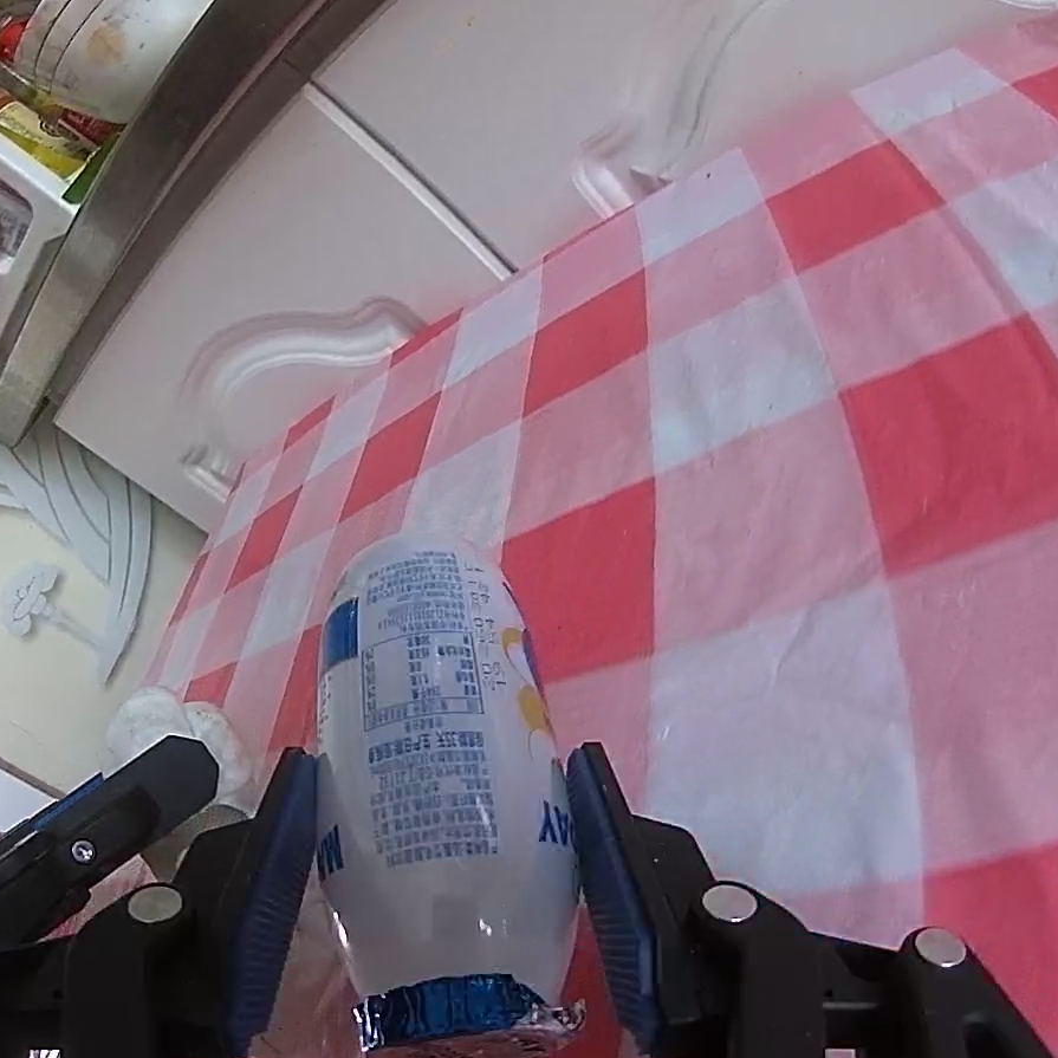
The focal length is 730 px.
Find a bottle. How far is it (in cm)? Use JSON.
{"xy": [443, 816], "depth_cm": 9.7}
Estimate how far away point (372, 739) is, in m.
0.108
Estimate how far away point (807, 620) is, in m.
0.132
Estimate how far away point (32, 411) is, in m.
0.514
